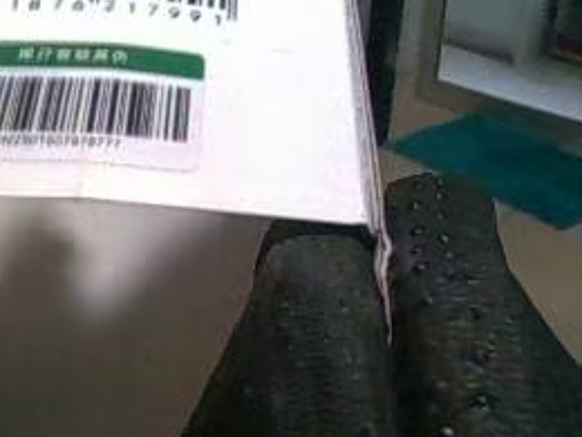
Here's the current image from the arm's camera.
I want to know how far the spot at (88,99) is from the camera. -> 9.0 centimetres
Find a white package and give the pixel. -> (54,70)
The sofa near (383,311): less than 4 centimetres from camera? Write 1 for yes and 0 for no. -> not found
